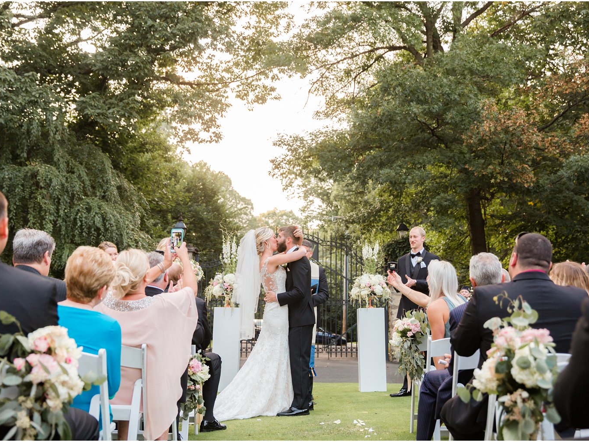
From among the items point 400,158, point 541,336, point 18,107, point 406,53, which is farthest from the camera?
point 406,53

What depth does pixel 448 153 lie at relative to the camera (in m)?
15.2

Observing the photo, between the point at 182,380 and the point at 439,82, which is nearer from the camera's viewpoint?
the point at 182,380

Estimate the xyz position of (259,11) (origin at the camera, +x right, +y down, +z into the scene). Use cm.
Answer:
(-114, -677, 1832)

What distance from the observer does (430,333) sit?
240 inches

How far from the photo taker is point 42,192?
13.7 metres

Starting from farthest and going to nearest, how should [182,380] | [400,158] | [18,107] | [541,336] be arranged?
[400,158] → [18,107] → [182,380] → [541,336]

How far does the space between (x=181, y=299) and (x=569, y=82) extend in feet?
46.7

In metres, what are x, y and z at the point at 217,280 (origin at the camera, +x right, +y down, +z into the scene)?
(-1.18, 0.91, 8.63)

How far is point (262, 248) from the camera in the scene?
736 centimetres

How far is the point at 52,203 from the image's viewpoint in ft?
45.6

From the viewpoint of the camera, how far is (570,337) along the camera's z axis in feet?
10.5

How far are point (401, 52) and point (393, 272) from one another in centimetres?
1453

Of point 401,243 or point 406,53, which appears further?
point 406,53

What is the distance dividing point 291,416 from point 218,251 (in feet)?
70.2

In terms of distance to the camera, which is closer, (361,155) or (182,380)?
(182,380)

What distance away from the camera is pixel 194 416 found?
18.3 feet

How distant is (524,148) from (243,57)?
29.7ft

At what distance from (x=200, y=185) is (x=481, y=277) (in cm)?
2596

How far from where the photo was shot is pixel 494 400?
3.19m

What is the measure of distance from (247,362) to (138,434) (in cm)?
311

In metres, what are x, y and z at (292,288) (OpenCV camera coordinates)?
(-0.02, 0.85, 7.11)

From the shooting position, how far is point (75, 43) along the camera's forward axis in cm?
1582
